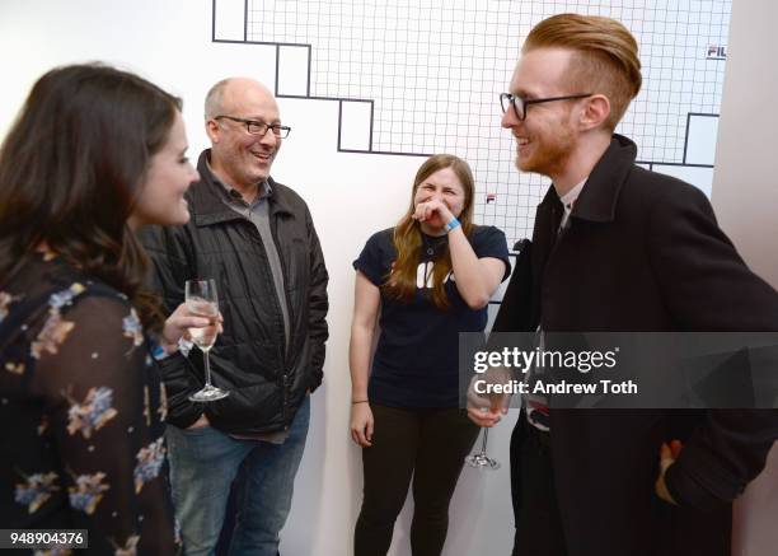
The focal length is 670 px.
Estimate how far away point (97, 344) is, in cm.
82.8
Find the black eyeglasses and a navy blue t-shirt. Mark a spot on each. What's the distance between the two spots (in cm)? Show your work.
Black eyeglasses: at (525, 103), depth ≈ 115.7 cm
Navy blue t-shirt: at (422, 325), depth ≈ 167.1 cm
Difference in the image plane ≈ 44.7 cm
Depth difference = 167.1 − 115.7 = 51.4 cm
Distance = √(difference in the image plane² + depth difference²) = √(44.7² + 51.4²) = 68.1 cm
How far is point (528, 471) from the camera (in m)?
1.266
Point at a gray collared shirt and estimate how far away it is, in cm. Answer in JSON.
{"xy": [272, 257], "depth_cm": 152.9}
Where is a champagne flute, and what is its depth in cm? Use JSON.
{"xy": [205, 335], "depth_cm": 123.8}
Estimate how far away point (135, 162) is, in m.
0.887
